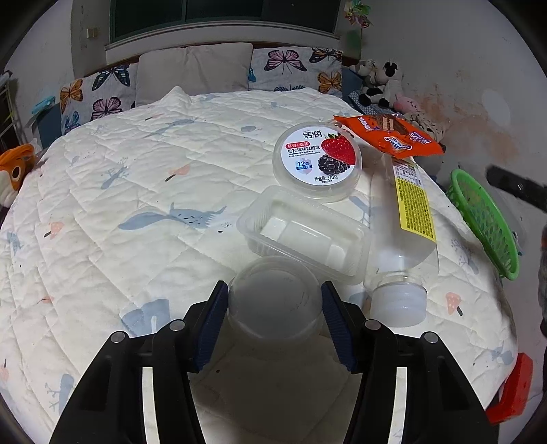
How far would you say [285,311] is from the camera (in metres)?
0.109

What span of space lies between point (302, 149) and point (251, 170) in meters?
0.059

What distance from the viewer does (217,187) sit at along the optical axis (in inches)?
7.82

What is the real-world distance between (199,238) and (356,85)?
1458 mm

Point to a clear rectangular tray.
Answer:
(304,234)

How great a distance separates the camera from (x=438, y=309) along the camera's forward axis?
0.139 m

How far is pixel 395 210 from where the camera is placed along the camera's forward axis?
137mm

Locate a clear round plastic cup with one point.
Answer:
(275, 300)

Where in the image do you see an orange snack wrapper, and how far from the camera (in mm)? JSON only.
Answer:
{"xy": [389, 136], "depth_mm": 186}

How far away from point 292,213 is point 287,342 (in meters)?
0.113

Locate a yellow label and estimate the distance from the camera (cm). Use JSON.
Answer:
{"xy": [415, 208], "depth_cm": 13.4}

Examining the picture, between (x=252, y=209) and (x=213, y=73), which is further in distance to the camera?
(x=213, y=73)

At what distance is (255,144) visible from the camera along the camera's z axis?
0.254 metres

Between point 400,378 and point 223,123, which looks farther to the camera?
point 223,123

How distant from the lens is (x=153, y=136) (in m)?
0.259

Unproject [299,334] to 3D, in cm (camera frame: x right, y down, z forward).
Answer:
(1.5, 5.6, 10.5)

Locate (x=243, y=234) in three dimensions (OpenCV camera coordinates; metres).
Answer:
(-0.023, 0.001, 0.168)

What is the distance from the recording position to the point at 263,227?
17.4cm

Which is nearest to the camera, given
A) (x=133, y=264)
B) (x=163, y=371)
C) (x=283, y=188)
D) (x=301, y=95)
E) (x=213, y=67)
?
(x=163, y=371)

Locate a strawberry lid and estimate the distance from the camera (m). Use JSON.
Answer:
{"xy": [317, 160], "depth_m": 0.191}

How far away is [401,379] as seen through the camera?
4.07 inches

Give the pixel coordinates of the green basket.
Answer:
(485,218)

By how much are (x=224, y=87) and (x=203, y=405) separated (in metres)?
1.098
